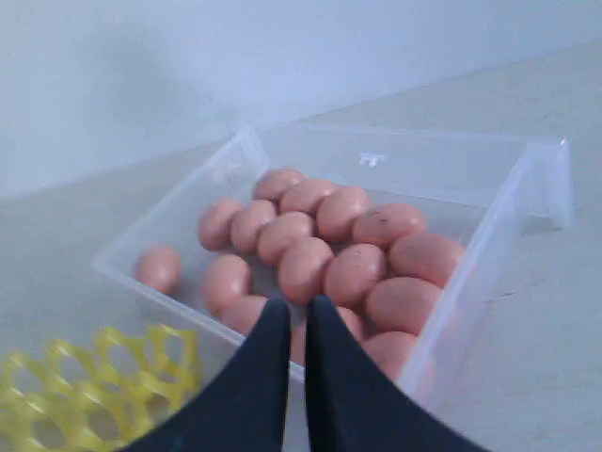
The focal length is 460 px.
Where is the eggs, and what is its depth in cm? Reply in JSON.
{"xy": [306, 268], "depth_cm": 35.5}
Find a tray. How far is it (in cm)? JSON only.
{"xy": [95, 381], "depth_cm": 35.2}
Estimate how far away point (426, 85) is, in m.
0.654
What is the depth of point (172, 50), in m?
0.654
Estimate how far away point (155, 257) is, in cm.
43.8
